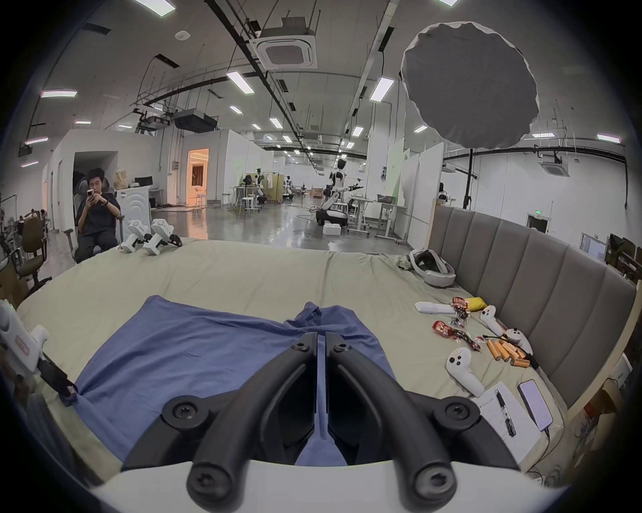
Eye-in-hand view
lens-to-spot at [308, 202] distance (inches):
255
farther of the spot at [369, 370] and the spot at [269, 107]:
spot at [269, 107]
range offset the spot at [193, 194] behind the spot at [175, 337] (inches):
225
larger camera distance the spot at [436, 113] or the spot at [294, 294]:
spot at [436, 113]
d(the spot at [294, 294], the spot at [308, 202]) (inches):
245
